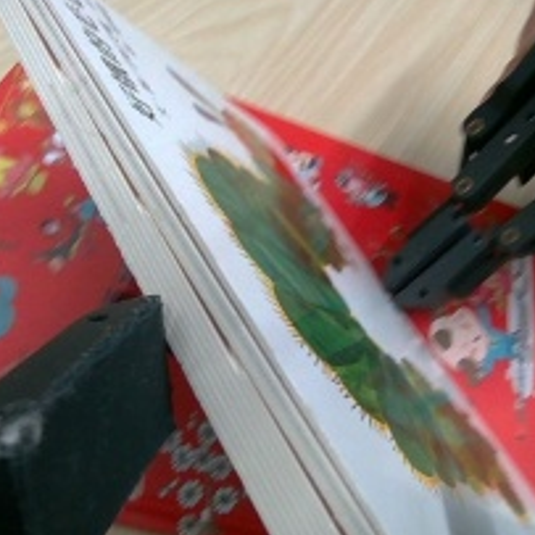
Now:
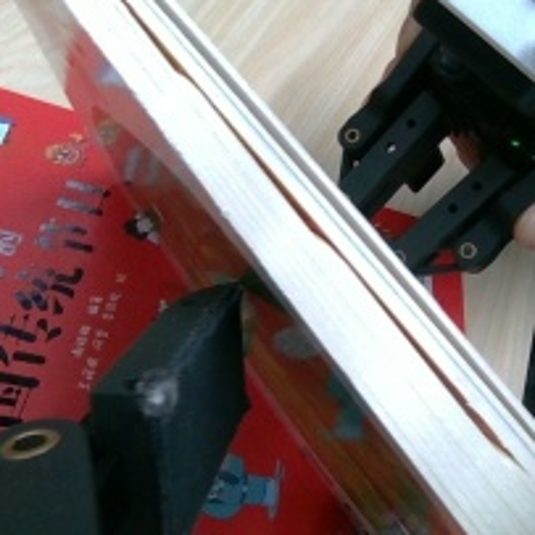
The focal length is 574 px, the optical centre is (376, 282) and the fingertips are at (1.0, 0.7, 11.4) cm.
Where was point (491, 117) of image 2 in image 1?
out of view
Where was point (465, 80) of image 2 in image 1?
out of view
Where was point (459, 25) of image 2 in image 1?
out of view
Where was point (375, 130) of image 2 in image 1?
[497, 121]
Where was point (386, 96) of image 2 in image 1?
[510, 89]
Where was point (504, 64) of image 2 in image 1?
out of view
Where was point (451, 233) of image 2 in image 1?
out of view
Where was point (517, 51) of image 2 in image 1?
out of view
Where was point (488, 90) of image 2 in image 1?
out of view
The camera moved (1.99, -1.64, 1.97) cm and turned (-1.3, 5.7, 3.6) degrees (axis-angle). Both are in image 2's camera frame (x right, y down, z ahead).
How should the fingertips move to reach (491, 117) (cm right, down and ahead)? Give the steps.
In image 1: out of view, so can't triangulate
Depth ≈ 17.9 cm
Right of the camera = (x - centre x) * depth / focal length = (491 - 376) * 17.9 / 574 = 3.6 cm
Down from the camera = (y - centre y) * depth / focal length = (117 - 282) * 17.9 / 574 = -5.1 cm
From the fingertips = (right, down, depth) - fingertips = (3.6, -5.1, 17.9) - (1.0, 0.7, 11.4) = (2.6, -5.8, 6.5) cm
Would the fingertips close on that exact spot? no
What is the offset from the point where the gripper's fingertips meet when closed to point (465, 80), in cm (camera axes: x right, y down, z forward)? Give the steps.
In image 1: out of view, so can't triangulate
Depth ≈ 18.1 cm
Right of the camera = (x - centre x) * depth / focal length = (465 - 376) * 18.1 / 574 = 2.8 cm
Down from the camera = (y - centre y) * depth / focal length = (80 - 282) * 18.1 / 574 = -6.4 cm
From the fingertips = (right, down, depth) - fingertips = (2.8, -6.4, 18.1) - (1.0, 0.7, 11.4) = (1.8, -7.1, 6.7) cm
Would the fingertips close on that exact spot? no
